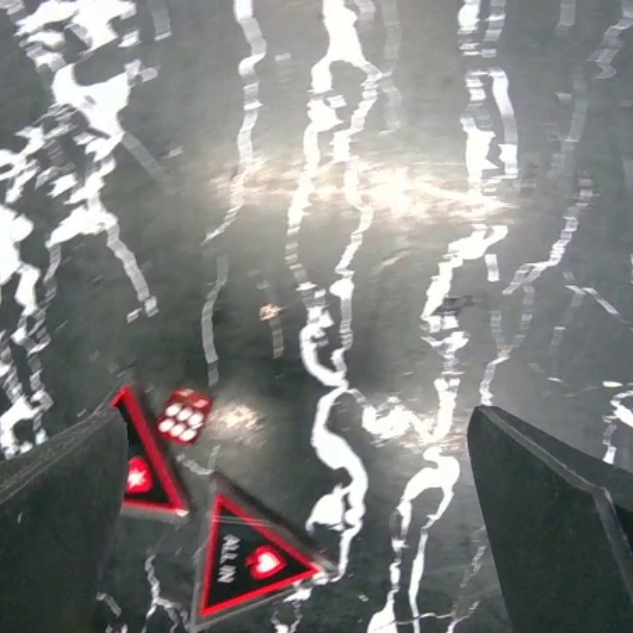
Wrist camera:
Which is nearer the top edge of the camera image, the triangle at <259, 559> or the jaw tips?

the jaw tips

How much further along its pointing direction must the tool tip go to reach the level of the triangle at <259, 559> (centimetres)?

approx. 1.4cm

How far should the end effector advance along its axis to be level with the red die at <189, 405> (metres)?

approx. 0.056m

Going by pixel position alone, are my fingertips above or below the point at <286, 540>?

above

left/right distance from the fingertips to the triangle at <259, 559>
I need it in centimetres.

left 1.3cm

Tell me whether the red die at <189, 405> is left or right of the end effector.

left

